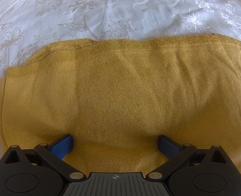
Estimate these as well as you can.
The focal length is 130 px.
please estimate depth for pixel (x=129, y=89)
13 centimetres
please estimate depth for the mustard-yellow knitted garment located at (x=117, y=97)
13 centimetres
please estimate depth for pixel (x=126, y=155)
11 centimetres
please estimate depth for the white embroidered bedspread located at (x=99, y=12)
17 centimetres
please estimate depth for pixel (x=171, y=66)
14 centimetres
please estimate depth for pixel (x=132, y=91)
13 centimetres
